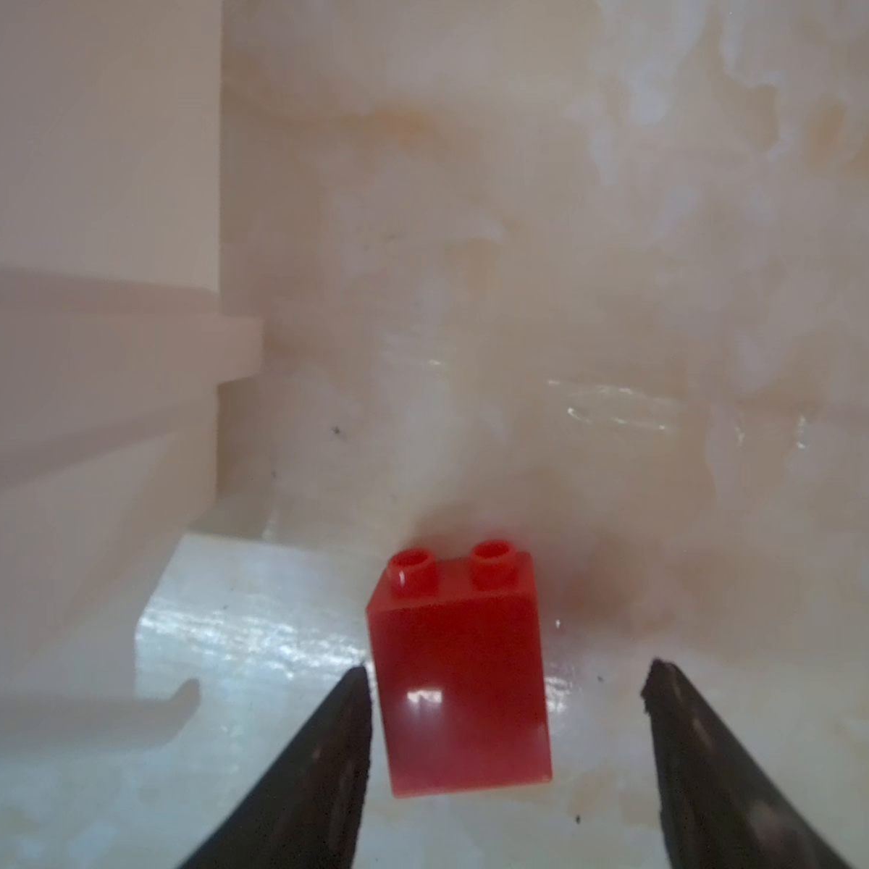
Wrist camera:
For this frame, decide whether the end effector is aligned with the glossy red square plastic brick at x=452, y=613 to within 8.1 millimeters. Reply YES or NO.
NO
